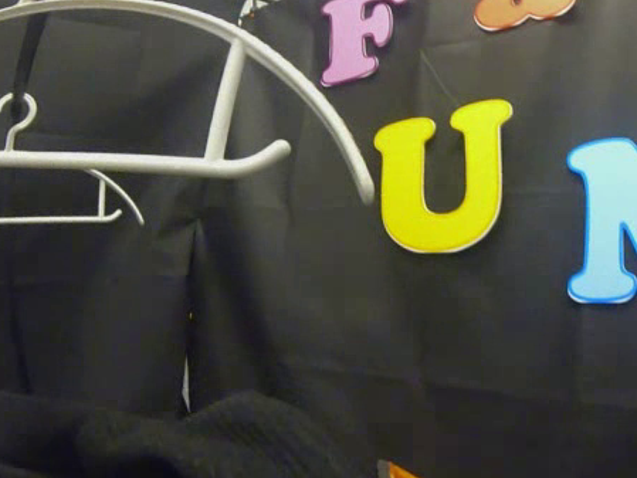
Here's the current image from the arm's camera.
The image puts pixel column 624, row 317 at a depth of 53.5 centimetres.
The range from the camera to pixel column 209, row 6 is 120.8 centimetres.
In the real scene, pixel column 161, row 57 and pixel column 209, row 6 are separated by 25.3 centimetres, point to point.
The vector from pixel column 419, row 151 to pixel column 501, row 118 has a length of 17.3 centimetres.
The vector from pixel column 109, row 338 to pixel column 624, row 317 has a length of 126.5 centimetres.
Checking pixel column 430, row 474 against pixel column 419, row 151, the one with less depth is pixel column 430, row 474.
